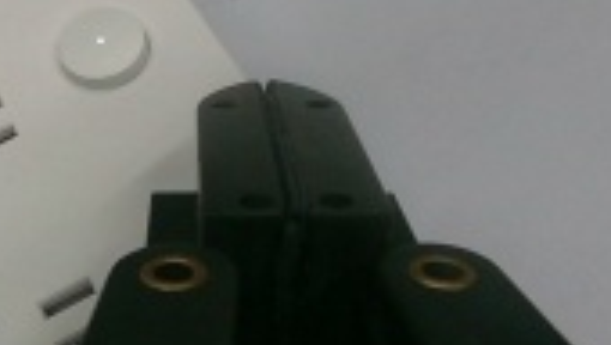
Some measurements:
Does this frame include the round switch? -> Yes
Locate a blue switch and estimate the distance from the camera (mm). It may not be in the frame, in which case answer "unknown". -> unknown
